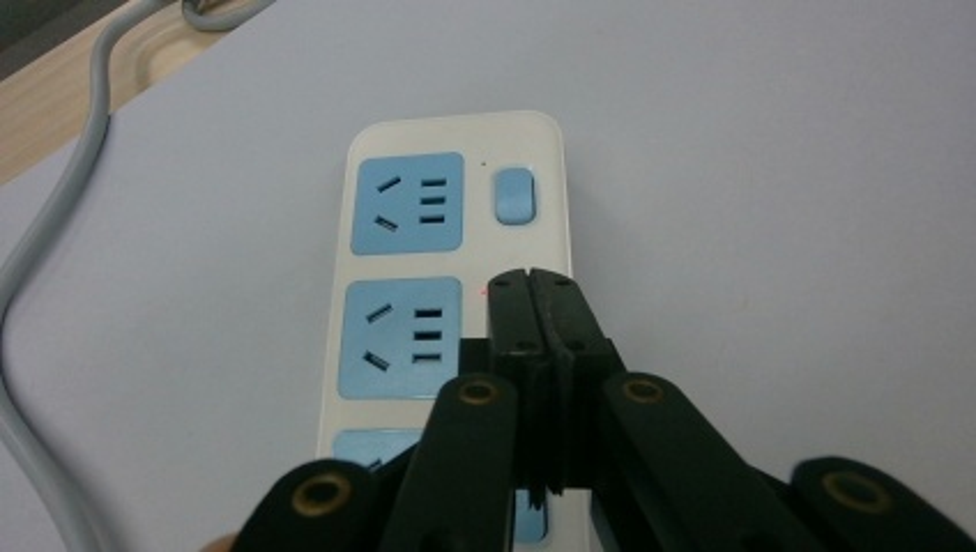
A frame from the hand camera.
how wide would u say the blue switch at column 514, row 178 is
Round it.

0.01 m

